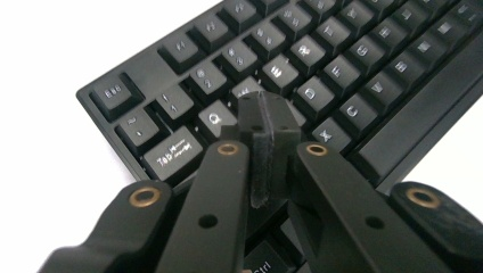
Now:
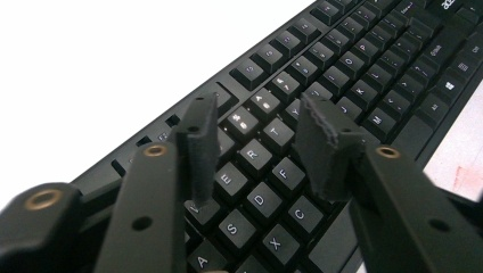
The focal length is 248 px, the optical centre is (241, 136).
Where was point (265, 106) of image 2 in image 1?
[320, 5]
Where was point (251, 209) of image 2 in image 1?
[301, 103]
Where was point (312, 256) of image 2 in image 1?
[364, 152]
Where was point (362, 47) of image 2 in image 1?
out of view
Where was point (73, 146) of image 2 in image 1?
[116, 42]
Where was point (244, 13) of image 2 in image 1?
out of view
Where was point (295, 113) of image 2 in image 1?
[352, 14]
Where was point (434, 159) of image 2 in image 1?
out of view
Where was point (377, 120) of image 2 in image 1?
[444, 28]
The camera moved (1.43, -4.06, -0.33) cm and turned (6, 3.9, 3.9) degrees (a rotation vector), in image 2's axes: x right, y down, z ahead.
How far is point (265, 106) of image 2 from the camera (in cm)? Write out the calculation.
Same point in image 1: (320, 5)
Lens distortion: small
Corrected for the turn = (320, 5) rotated by (-6, -3.9, -3.9) degrees = (291, 34)
Parallax in y = 34 - 106 = -72 px
Pixels from centre = 34 - 136 = -102 px
Depth = (focal length × move down - pixels from centre × move ahead) / parallax = (248 × (-4.06) - (-102) × (-0.33)) / (-72) = (-1006.88 - 33.66) / (-72) = -1040.54 / (-72) = 14.5 cm
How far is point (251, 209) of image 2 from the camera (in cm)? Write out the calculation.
Same point in image 1: (301, 103)
Lens distortion: small
Corrected for the turn = (301, 103) rotated by (-6, -3.9, -3.9) degrees = (281, 126)
Parallax in y = 126 - 209 = -83 px
Pixels from centre = 126 - 136 = -10 px
Depth = (focal length × move down - pixels from centre × move ahead) / parallax = (248 × (-4.06) - (-10) × (-0.33)) / (-83) = (-1006.88 - 3.3) / (-83) = -1010.18 / (-83) = 12.2 cm
